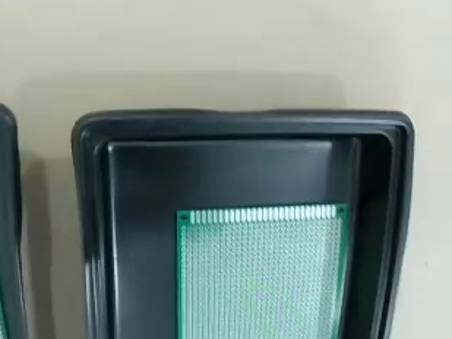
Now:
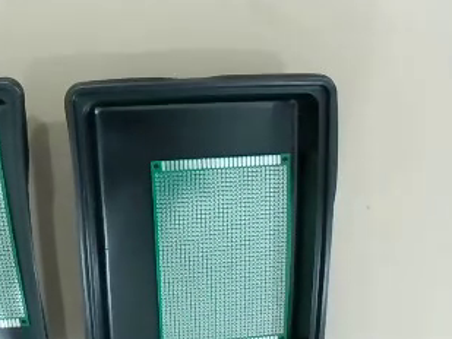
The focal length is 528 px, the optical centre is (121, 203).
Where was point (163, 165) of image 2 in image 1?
[192, 216]
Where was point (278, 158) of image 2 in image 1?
[333, 209]
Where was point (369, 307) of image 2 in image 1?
out of view
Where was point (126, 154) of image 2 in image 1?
[146, 200]
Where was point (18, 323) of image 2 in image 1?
out of view
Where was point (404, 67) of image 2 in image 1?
out of view
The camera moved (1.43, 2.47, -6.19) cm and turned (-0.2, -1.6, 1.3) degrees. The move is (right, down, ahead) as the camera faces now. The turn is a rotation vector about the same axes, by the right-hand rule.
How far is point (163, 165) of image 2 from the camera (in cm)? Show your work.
Match in image 1: (192, 216)
Lens distortion: small
Without the rotation = (192, 216) rotated by (0.2, 1.6, -1.3) degrees = (207, 212)
Shift in y = 212 - 165 = 47 px
Pixels from centre = 212 - 203 = 9 px
Depth = (focal length * move down - pixels from centre * move ahead) / shift = (528 * 2.47 - 9 * (-6.19)) / 47 = (1304.16 - (-55.71)) / 47 = 1359.87 / 47 = 28.9 cm
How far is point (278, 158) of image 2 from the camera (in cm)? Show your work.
Match in image 1: (333, 209)
Lens distortion: too large to triangulate
Depth by eye ≈ 29.0 cm
